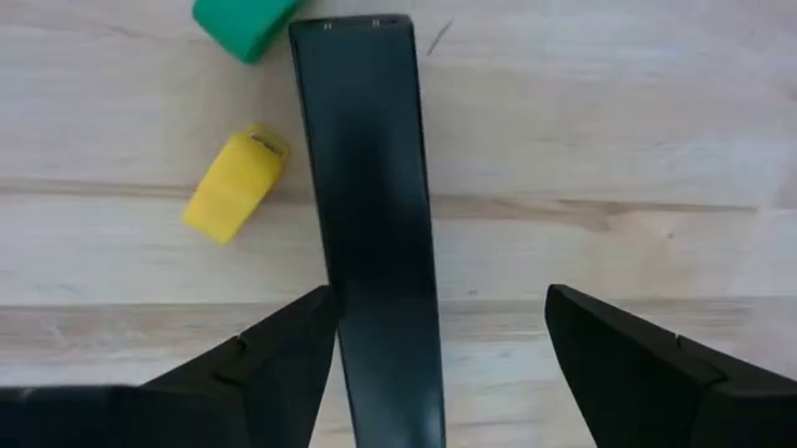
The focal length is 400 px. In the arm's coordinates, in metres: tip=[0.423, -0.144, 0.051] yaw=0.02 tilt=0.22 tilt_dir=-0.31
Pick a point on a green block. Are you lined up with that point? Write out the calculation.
Green block: pixel (247, 25)
Spot straight below the gripper: (434, 290)
Gap right in the picture ≈ -0.045 m
Gap up in the picture ≈ 0.068 m
Picture right, in the arm's axes = (cos(yaw), sin(yaw)) = (cos(0.02), sin(0.02)) = (1.000, 0.020)
Picture up, in the arm's axes = (-sin(yaw), cos(yaw)) = (-0.020, 1.000)
Move = gap right × picture right + gap up × picture up = -0.045 × (1.000, 0.020) + 0.068 × (-0.020, 1.000) = (-0.046, 0.067) m
New position = tip + move = (0.423, -0.144) + (-0.046, 0.067) = (0.377, -0.077) m
Length of the move = √((-0.046)² + 0.067²) = 0.081 m
Lined up (within 0.02 m)? 0.081 ≥ 0.02, so no
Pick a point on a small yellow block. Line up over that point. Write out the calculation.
Small yellow block: pixel (233, 187)
Spot straight below the gripper: (434, 290)
Gap right in the picture ≈ -0.055 m
Gap up in the picture ≈ 0.024 m
Picture right, in the arm's axes = (cos(yaw), sin(yaw)) = (cos(0.02), sin(0.02)) = (1.000, 0.020)
Picture up, in the arm's axes = (-sin(yaw), cos(yaw)) = (-0.020, 1.000)
Move = gap right × picture right + gap up × picture up = -0.055 × (1.000, 0.020) + 0.024 × (-0.020, 1.000) = (-0.055, 0.023) m
New position = tip + move = (0.423, -0.144) + (-0.055, 0.023) = (0.368, -0.121) m
Length of the move = √((-0.055)² + 0.023²) = 0.060 m
Lined up already (within 0.02 m)? 0.060 ≥ 0.02, so no
